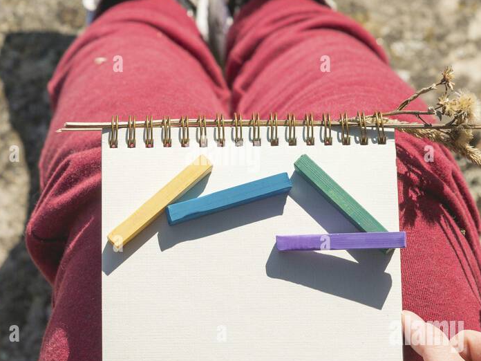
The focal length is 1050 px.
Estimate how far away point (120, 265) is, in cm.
53.0
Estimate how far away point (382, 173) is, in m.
0.538
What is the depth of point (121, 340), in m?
0.527
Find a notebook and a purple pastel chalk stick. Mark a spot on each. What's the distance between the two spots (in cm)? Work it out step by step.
Notebook: pixel (251, 355), depth ≈ 52.8 cm
Purple pastel chalk stick: pixel (342, 241), depth ≈ 52.5 cm
Gap across the image ≈ 7.3 cm
Depth gap = 52.8 - 52.5 = 0.3 cm
Total distance = √(gap across the image² + depth gap²) = √(7.3² + 0.3²) = 7.3 cm
